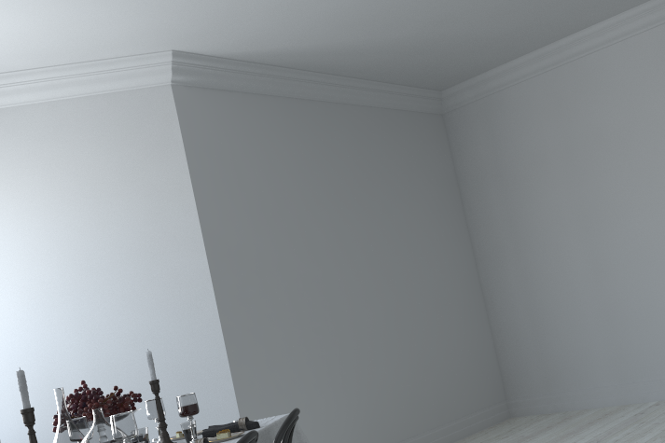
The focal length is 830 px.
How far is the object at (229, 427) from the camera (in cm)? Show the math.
Edge pixels: (202, 433), (257, 421)
True size ≈ 25.2 cm
Size in the image = √((257 - 202)² + (433 - 421)²) = 56 px
Distance from the camera = focal length · true size / size in the image = 830 · 25.2 / 56 = 373.5 cm
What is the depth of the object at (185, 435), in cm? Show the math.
Edge pixels: (171, 438), (201, 438)
True size ≈ 14.5 cm
Size in the image = 201 - 171 = 30 px
Distance from the camera = focal length · true size / size in the image = 830 · 14.5 / 30 = 401.2 cm
